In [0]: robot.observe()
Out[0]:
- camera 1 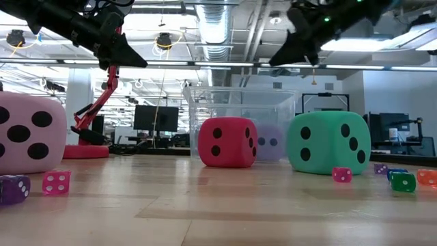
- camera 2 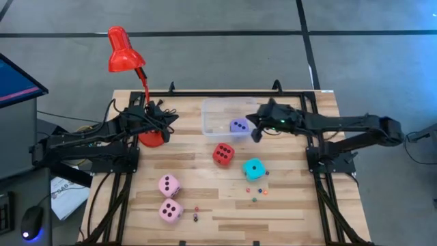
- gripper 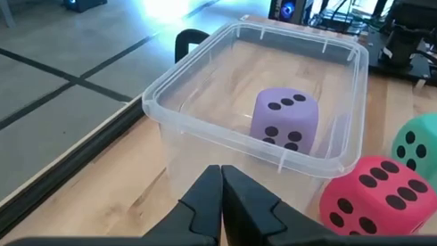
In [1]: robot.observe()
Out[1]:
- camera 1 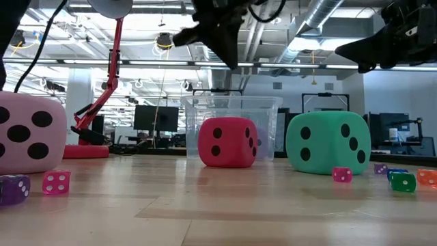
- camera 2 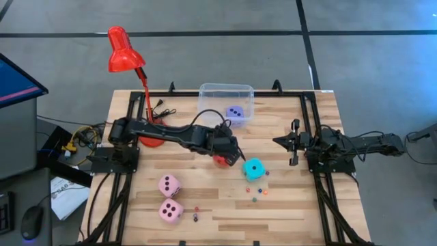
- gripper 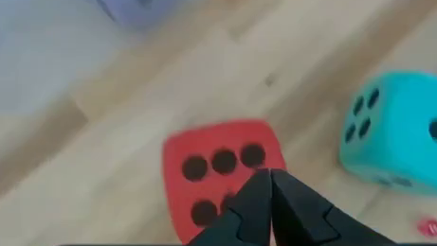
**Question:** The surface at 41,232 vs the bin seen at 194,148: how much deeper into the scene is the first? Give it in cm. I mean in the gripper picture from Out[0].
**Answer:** It's 3.9 cm deeper.

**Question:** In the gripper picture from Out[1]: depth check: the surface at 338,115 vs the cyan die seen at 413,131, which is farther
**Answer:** Looks like the surface at 338,115.

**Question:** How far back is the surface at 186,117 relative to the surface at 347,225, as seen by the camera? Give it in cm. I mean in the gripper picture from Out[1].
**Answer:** By about 21.8 cm.

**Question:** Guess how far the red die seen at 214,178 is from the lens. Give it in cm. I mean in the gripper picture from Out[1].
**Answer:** Somewhere near 19.4 cm.

